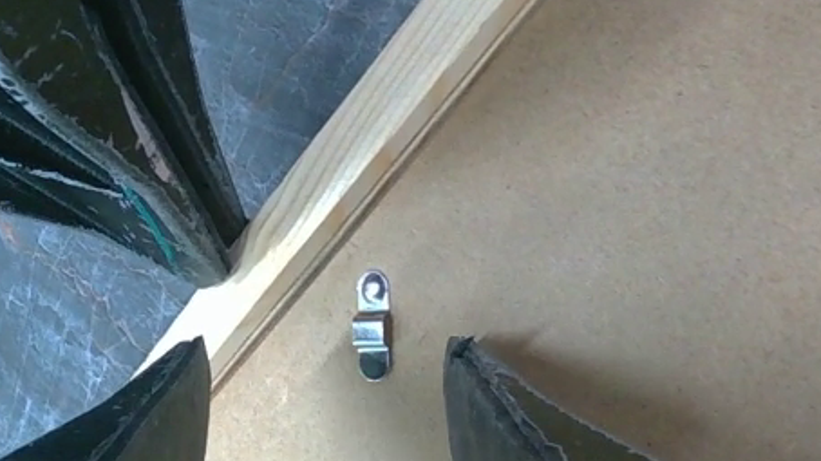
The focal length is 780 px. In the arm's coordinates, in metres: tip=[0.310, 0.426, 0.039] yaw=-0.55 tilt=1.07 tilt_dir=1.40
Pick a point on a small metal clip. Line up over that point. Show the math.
Small metal clip: at (373, 320)
Spot straight below the gripper: (371, 353)
Error right in the image ≈ 0.002 m
Error up in the image ≈ 0.007 m
Image right, in the arm's axes = (cos(yaw), sin(yaw)) = (cos(-0.55), sin(-0.55)) = (0.853, -0.523)
Image up, in the arm's axes = (-sin(yaw), cos(yaw)) = (0.523, 0.853)
Move = error right × image right + error up × image up = 0.002 × (0.853, -0.523) + 0.007 × (0.523, 0.853) = (0.005, 0.005) m
New position = tip + move = (0.310, 0.426) + (0.005, 0.005) = (0.315, 0.431) m
Distance to move = √(0.005² + 0.005²) = 0.007 m
Lined up before the move (within 0.02 m)? 0.007 < 0.02, so yes
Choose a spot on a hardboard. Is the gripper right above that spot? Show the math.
Hardboard: at (745, 206)
Spot straight below the gripper: (371, 353)
Error right in the image ≈ 0.071 m
Error up in the image ≈ 0.026 m
Image right, in the arm's axes = (cos(yaw), sin(yaw)) = (cos(-0.55), sin(-0.55)) = (0.853, -0.523)
Image up, in the arm's axes = (-sin(yaw), cos(yaw)) = (0.523, 0.853)
Move = error right × image right + error up × image up = 0.071 × (0.853, -0.523) + 0.026 × (0.523, 0.853) = (0.074, -0.015) m
New position = tip + move = (0.310, 0.426) + (0.074, -0.015) = (0.384, 0.411) m
Distance to move = √(0.074² + (-0.015)²) = 0.076 m
Lined up (within 0.02 m)? 0.076 ≥ 0.02, so no
